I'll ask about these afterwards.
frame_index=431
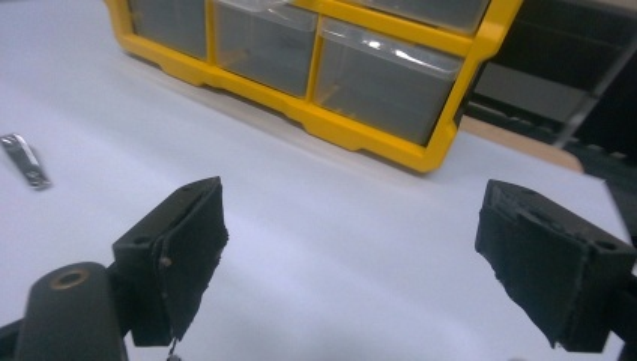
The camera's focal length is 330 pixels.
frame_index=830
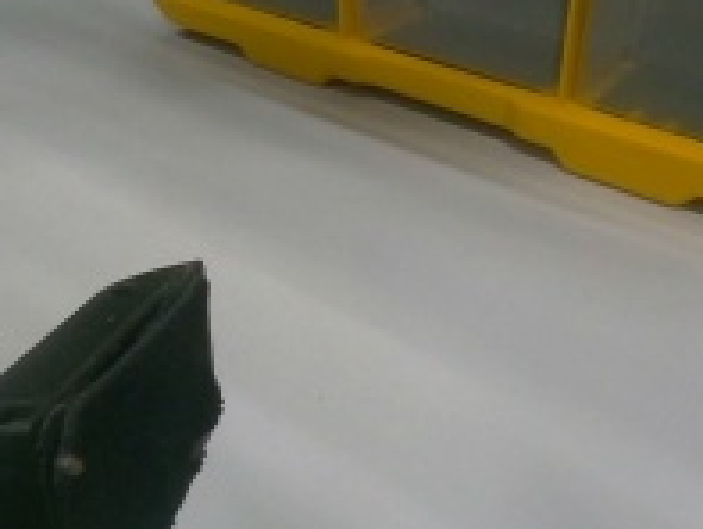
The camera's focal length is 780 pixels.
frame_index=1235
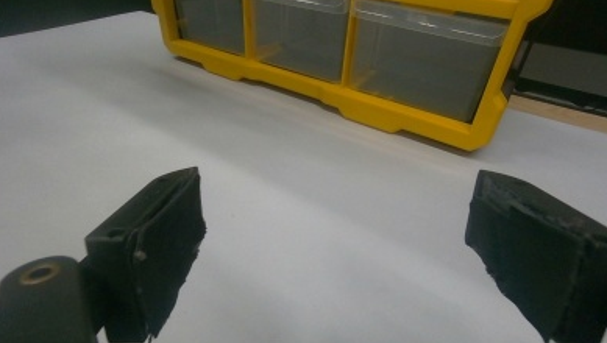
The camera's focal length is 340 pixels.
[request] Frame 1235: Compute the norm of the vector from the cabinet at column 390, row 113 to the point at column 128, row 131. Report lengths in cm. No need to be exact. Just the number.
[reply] 23
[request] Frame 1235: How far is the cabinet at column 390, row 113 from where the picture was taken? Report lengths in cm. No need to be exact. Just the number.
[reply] 30
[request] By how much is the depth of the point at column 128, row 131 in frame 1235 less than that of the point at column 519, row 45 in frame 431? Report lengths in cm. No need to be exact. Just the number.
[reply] 121
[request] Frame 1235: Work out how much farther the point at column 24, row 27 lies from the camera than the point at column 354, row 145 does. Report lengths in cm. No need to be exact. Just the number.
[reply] 22
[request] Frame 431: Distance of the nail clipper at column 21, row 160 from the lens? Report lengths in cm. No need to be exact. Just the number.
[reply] 23
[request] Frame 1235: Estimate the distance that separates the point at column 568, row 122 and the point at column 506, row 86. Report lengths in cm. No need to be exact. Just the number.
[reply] 15
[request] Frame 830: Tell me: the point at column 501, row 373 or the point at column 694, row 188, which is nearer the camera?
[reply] point at column 501, row 373
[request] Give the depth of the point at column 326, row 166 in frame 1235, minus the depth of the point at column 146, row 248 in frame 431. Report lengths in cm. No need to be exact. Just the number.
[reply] 21
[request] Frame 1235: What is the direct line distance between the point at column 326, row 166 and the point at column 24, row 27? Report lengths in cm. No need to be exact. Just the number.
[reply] 55
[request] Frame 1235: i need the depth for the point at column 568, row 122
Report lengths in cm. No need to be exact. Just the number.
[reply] 35
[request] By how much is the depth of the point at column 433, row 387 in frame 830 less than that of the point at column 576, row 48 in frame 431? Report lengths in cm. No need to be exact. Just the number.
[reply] 119
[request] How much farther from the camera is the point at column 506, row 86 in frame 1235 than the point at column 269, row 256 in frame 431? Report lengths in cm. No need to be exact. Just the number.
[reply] 5
